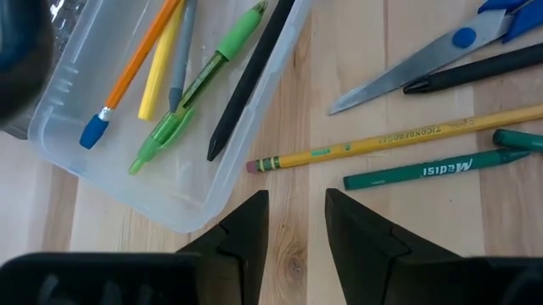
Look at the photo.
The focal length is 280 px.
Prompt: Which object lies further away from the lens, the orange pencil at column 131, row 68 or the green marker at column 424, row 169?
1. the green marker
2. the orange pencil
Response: 2.

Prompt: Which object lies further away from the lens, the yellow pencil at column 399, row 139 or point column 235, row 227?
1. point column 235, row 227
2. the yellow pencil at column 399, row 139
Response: 2.

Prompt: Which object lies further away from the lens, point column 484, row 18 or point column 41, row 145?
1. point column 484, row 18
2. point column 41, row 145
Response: 2.

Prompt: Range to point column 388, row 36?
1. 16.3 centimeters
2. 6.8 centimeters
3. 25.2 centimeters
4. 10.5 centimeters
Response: 1.

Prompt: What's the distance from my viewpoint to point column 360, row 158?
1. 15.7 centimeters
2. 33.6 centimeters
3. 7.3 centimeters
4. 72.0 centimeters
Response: 1.

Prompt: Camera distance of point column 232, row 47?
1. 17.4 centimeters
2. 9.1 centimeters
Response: 1.

